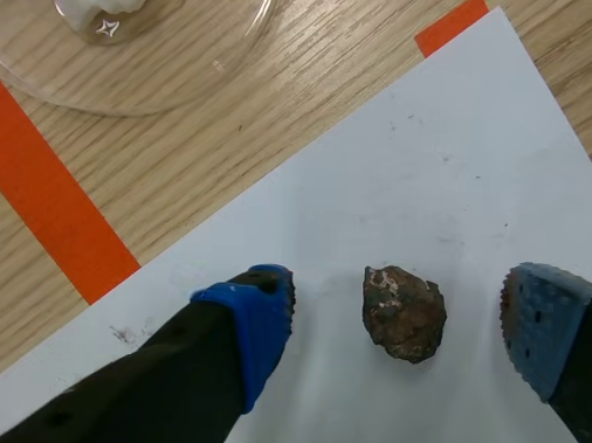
Prompt: To push the petri dish at (146,60) out of the shot without it ever being centred, should the camera turn left or right?
Response: right

Prompt: If the brown mineral were pushed sideways toward the image's middle, would it go left or right?
Response: left

